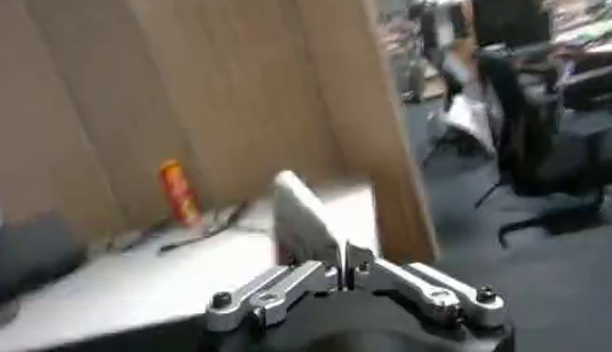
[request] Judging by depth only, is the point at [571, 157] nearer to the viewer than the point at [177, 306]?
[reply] No.
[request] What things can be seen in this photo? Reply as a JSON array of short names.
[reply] ["metal gripper", "white object at the gripper's tips", "red and yellow cylinder", "dark cable", "white tabletop", "wooden panel", "black office chair", "dark floor"]
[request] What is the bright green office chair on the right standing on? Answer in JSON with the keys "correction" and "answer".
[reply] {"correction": "the office chair on the right is black, not bright green", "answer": "the dark floor"}
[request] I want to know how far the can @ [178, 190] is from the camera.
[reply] 1.28 metres.
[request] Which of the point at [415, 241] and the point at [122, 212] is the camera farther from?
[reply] The point at [122, 212].
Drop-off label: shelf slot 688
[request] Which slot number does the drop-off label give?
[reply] Slot 688
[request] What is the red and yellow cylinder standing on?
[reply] It is standing on the white tabletop, in front of the wooden panel.
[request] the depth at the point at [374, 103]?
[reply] 1.09 metres.
